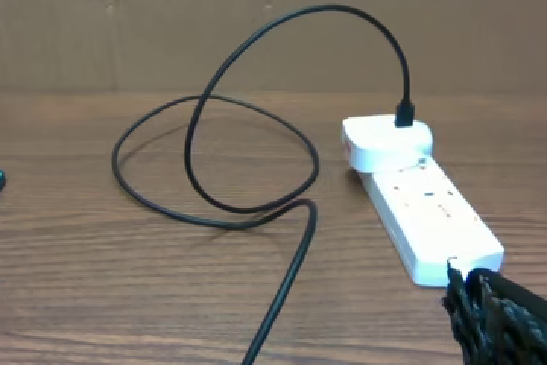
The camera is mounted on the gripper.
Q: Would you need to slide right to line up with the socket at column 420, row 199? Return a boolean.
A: true
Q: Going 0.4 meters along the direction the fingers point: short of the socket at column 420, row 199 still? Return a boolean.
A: false
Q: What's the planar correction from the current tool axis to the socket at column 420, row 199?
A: 0.151 meters to the right, 0.148 meters down
